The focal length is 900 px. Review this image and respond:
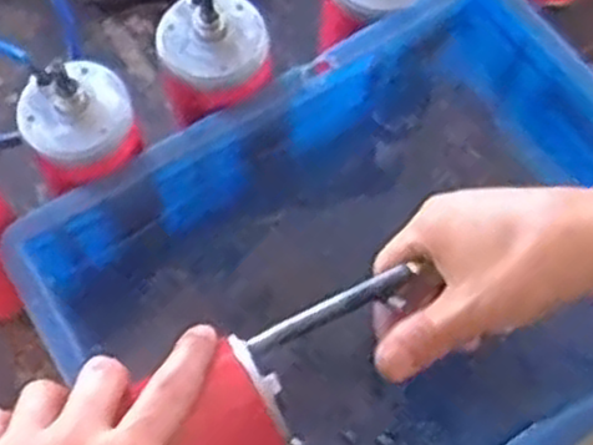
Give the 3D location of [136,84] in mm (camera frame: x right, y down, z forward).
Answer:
(-140, -120, 773)

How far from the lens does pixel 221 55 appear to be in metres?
0.60

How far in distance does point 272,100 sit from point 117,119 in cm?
11.3

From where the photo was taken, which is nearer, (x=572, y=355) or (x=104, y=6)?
(x=572, y=355)

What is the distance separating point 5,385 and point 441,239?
0.36 metres

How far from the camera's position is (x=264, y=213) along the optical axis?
2.114ft

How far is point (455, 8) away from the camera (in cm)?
66.3

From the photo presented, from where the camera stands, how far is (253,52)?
59.9 centimetres

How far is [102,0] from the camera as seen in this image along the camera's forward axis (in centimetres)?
82.6

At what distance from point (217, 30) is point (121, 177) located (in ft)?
0.38

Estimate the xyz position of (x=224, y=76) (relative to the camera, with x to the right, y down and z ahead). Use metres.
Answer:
(-0.048, -0.096, 0.591)

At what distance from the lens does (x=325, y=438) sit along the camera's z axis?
0.59 m

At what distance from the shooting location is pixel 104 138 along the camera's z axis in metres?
0.57

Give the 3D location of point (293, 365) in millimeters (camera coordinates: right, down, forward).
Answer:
(-3, 95, 606)

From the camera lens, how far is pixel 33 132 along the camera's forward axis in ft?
1.87

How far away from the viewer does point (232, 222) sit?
0.64 m

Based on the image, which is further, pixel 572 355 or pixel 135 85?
pixel 135 85

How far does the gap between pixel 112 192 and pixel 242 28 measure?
0.461ft

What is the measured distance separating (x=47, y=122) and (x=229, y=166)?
134mm

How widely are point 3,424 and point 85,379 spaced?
0.05 metres
